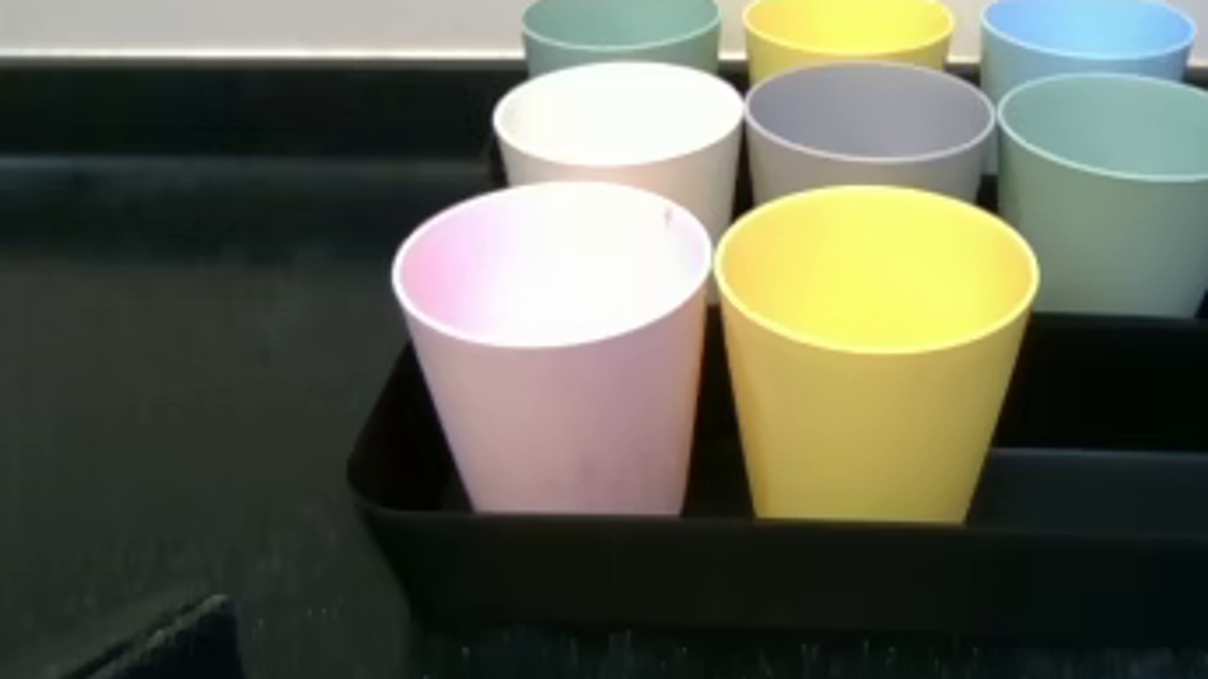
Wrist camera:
Before the grasp: does the yellow cup at pixel x=873, y=274 fit within a 0.03 metres grip aperture? Yes or no?
no
How wide is the pink cup at pixel x=554, y=271, so I know how far to open the claw, in m? No need to be exact.
~0.06 metres
